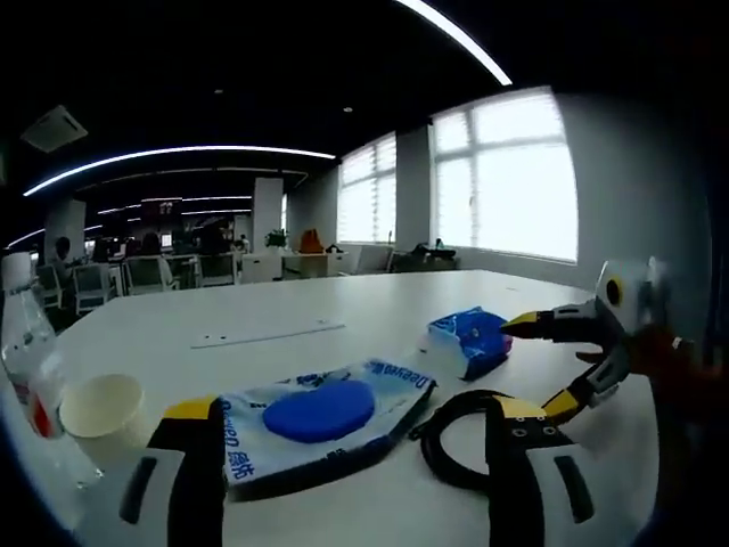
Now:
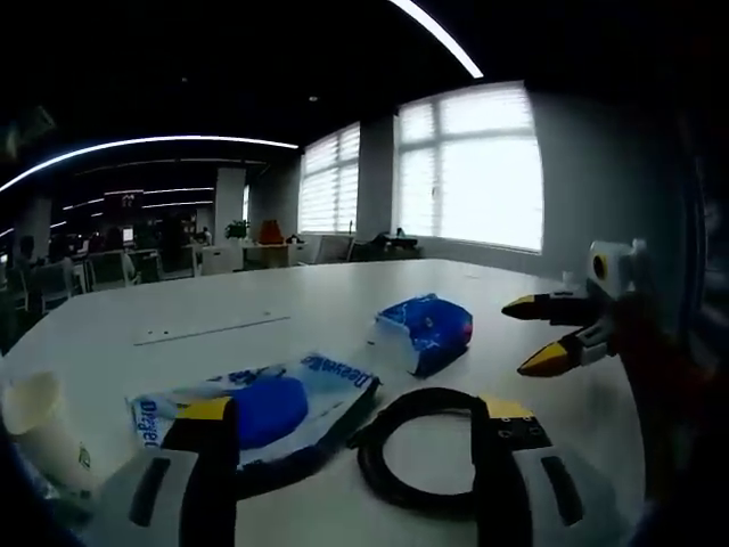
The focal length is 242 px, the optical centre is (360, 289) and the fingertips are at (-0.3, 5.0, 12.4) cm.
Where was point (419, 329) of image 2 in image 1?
[468, 339]
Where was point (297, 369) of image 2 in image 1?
[361, 373]
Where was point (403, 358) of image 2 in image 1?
[454, 364]
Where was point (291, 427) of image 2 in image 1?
[362, 422]
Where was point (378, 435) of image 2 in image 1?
[434, 430]
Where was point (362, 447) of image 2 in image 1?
[424, 438]
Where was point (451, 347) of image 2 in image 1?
[495, 355]
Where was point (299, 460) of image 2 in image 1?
[373, 449]
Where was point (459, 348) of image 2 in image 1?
[501, 356]
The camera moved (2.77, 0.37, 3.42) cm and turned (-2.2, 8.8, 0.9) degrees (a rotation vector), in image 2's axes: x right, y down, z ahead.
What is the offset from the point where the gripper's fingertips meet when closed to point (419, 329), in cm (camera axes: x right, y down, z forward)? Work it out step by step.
In image 1: (468, 339)
Lens distortion: small
Corrected for the turn = (468, 339) rotated by (2.2, -8.8, -0.9) degrees = (426, 326)
Shift in x = 426 - 419 = 7 px, too small to triangulate
Depth by eye ≈ 28.6 cm
Right of the camera ≈ 7.3 cm
Down from the camera ≈ 4.9 cm
From the fingertips = (right, down, depth) - fingertips = (7.3, 4.9, 28.6) - (-0.3, 5.0, 12.4) = (7.6, -0.1, 16.2) cm
Is that point where the fingertips would close? no
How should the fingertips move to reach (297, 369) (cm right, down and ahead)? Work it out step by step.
In image 1: (361, 373)
Lens distortion: too large to triangulate
Depth by eye ≈ 24.1 cm
Right of the camera ≈ -6.6 cm
Down from the camera ≈ 8.5 cm
From the fingertips = (right, down, depth) - fingertips = (-6.6, 8.5, 24.1) - (-0.3, 5.0, 12.4) = (-6.3, 3.5, 11.7) cm
Is that point where the fingertips would close? no
